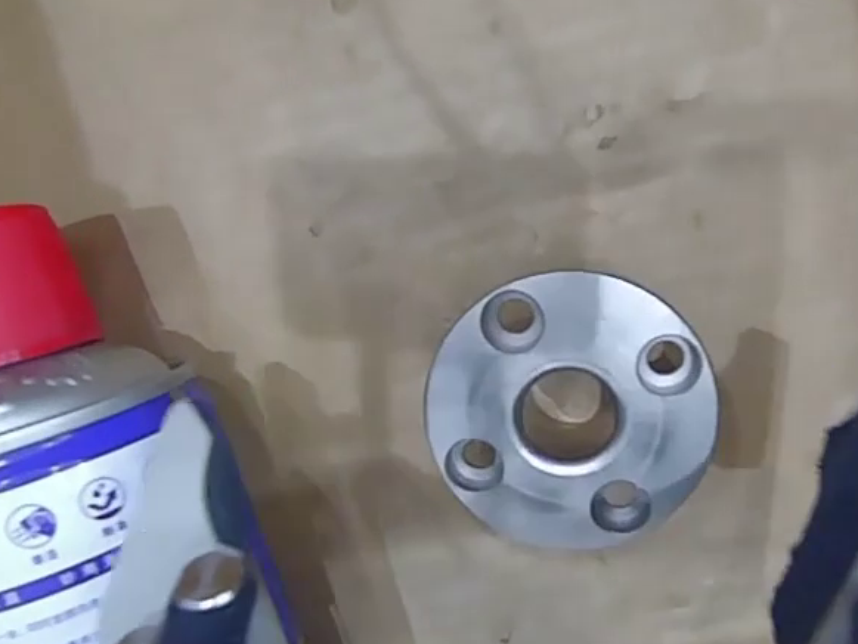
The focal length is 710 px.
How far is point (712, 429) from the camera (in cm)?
14.5
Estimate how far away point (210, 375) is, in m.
0.16
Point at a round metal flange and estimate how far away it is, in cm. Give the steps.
Location: (570, 401)
Endpoints: (426, 409), (718, 409)
Size in pixels = 718 - 426 = 292 px
Physical size ≈ 6.1 cm
Distance from the camera = focal length * physical size / size in pixels = 710 * 6.1 / 292 = 14.8 cm
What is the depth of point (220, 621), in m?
0.08
